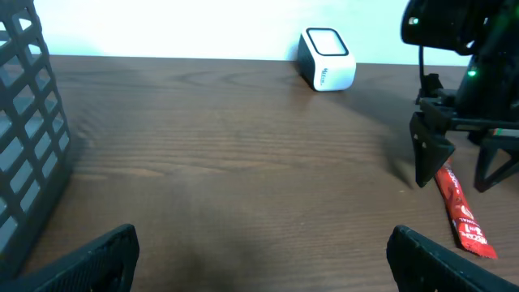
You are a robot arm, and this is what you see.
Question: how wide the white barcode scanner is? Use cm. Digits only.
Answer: 11.4

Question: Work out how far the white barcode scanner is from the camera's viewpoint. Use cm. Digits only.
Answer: 48.5

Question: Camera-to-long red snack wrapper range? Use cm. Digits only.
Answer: 27.5

